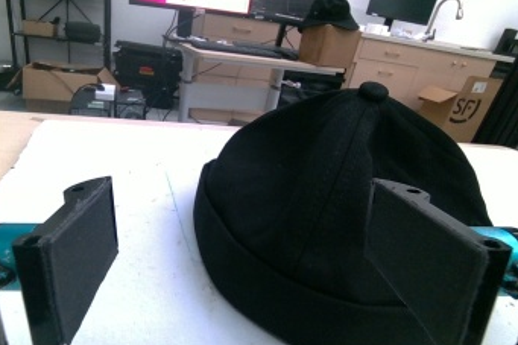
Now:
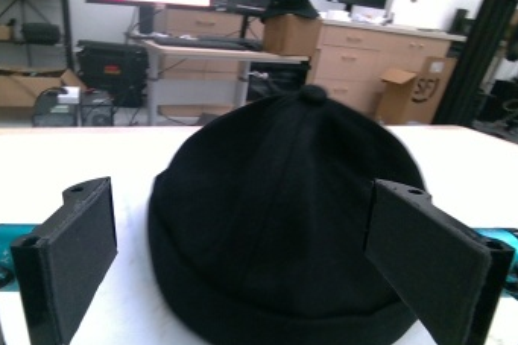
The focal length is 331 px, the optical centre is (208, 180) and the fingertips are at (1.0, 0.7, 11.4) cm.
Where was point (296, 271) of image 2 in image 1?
[352, 258]
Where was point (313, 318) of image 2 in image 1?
[366, 304]
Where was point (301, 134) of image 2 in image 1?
[360, 128]
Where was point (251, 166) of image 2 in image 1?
[308, 155]
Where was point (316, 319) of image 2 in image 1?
[369, 306]
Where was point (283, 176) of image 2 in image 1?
[343, 166]
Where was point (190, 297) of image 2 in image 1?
[240, 276]
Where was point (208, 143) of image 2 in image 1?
[261, 135]
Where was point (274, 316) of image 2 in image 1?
[327, 299]
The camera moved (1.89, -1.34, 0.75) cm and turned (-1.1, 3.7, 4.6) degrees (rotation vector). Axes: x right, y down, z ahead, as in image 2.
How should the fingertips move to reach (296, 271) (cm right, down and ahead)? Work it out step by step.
In image 1: (352, 258)
Lens distortion: small
Corrected for the turn = (352, 258) rotated by (1.1, -3.7, -4.6) degrees = (332, 239)
Shift in x = 332 - 296 = 36 px
Pixels from centre = 332 - 208 = 124 px
Depth = (focal length * move right - pixels from centre * move ahead) / shift = (331 * 1.89 - 124 * 0.75) / 36 = (625.59 - 93) / 36 = 532.59 / 36 = 14.8 cm
Right of the camera = (x - centre x) * depth / focal length = (296 - 208) * 14.8 / 331 = 3.9 cm
Down from the camera = (y - centre y) * depth / focal length = (271 - 180) * 14.8 / 331 = 4.1 cm
Offset = (right, down, depth) - fingertips = (3.9, 4.1, 14.8) - (1.0, 0.7, 11.4) = (2.9, 3.4, 3.4) cm
Would closing now pinch that exact spot? no
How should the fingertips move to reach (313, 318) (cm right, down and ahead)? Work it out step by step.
In image 1: (366, 304)
Lens distortion: small
Corrected for the turn = (366, 304) rotated by (1.1, -3.7, -4.6) degrees = (348, 282)
Shift in y = 282 - 318 = -36 px
Pixels from centre = 282 - 180 = 102 px
Depth = (focal length * move down - pixels from centre * move ahead) / shift = (331 * (-1.34) - 102 * 0.75) / (-36) = (-443.54 - 76.5) / (-36) = -520.04 / (-36) = 14.4 cm
Right of the camera = (x - centre x) * depth / focal length = (313 - 208) * 14.4 / 331 = 4.6 cm
Down from the camera = (y - centre y) * depth / focal length = (318 - 180) * 14.4 / 331 = 6.0 cm
Offset = (right, down, depth) - fingertips = (4.6, 6.0, 14.4) - (1.0, 0.7, 11.4) = (3.6, 5.3, 3.0) cm
Would closing now pinch that exact spot? no
